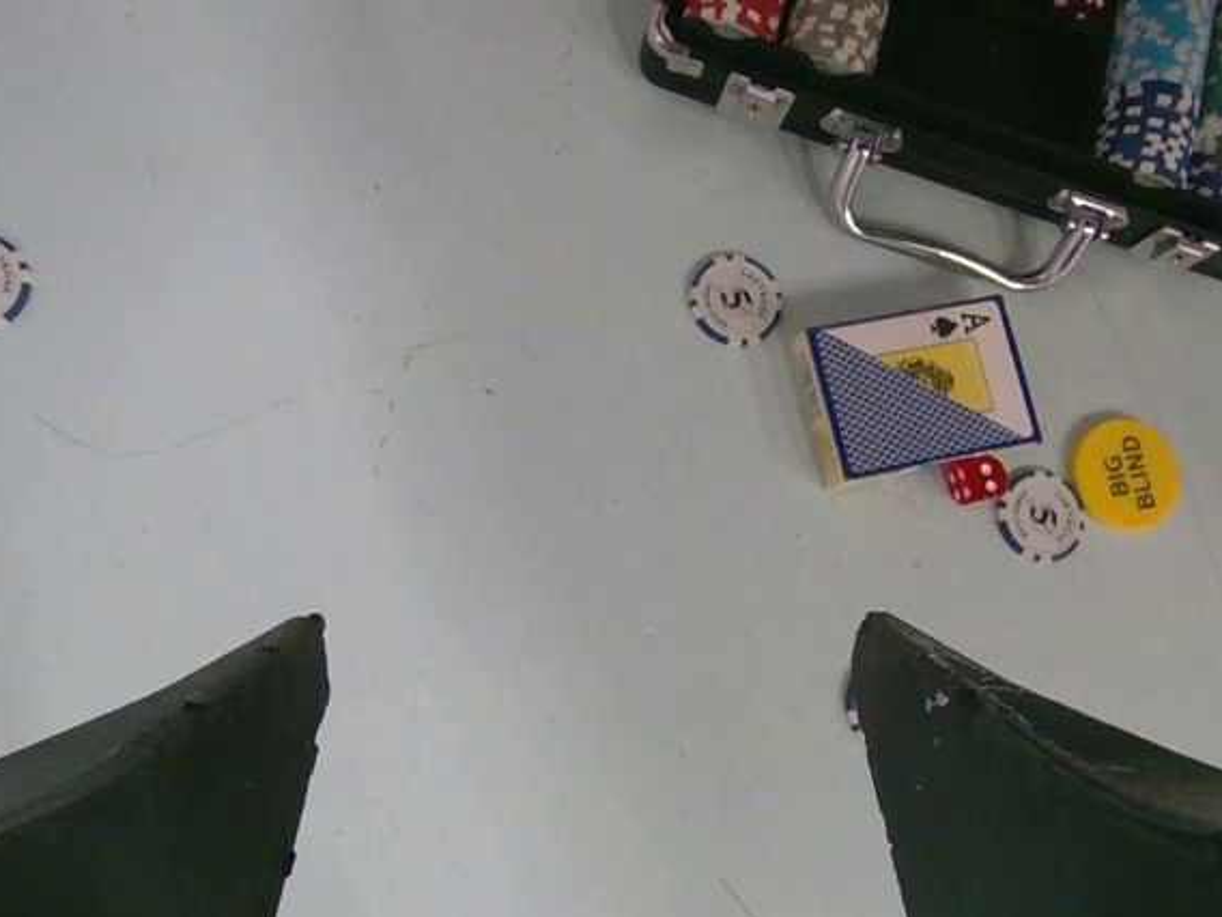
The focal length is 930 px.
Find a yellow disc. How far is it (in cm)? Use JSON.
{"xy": [1124, 463], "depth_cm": 40.3}
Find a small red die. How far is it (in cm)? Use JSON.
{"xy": [973, 474], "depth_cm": 38.4}
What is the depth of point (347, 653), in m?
0.35
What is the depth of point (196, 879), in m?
0.10
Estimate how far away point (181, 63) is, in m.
0.38
